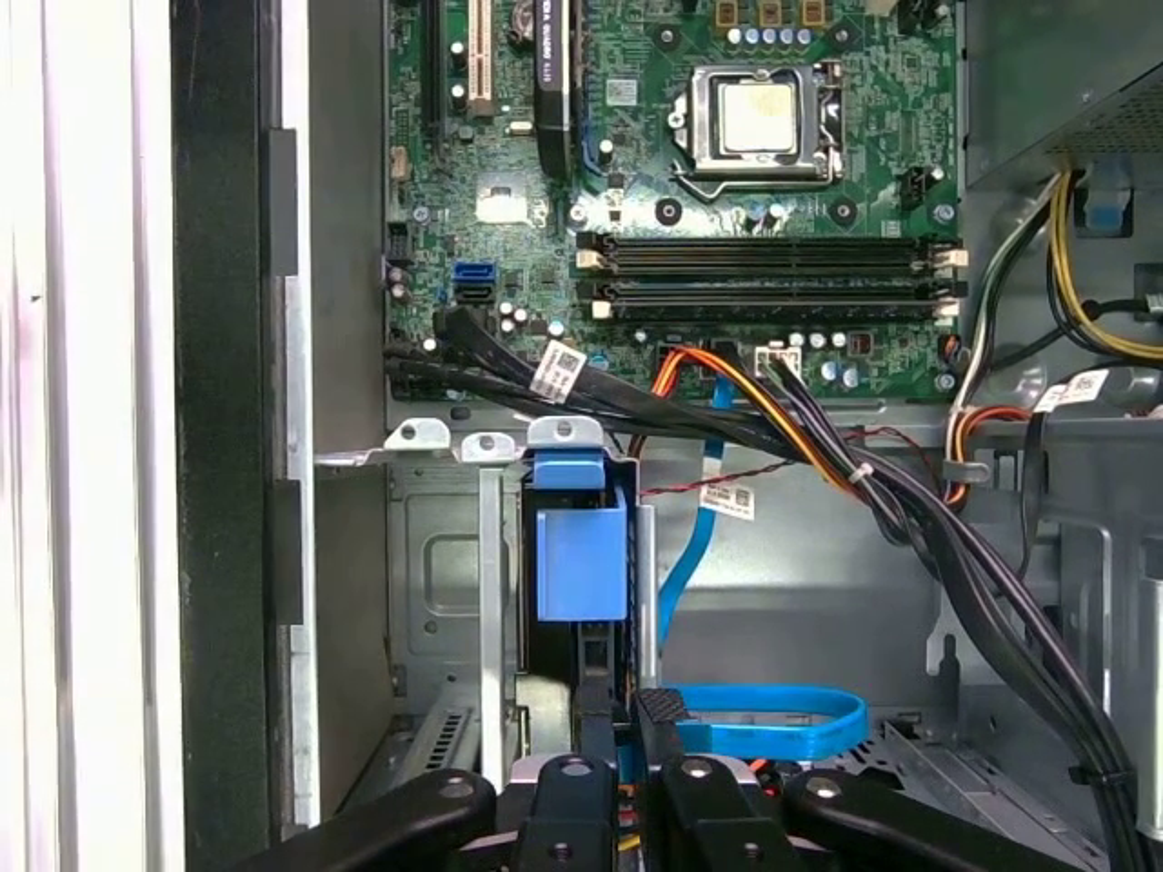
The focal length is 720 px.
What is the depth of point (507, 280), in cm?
30.6
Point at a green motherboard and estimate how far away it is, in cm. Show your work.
Pixel: (475, 198)
Edge pixels: (387, 200), (956, 200)
Size in the image = 956 − 387 = 569 px
Real size ≈ 24.5 cm
Distance from the camera = focal length × real size / size in the image = 720 × 24.5 / 569 = 31.0 cm
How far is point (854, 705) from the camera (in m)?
0.183
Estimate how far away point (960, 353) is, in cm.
30.7
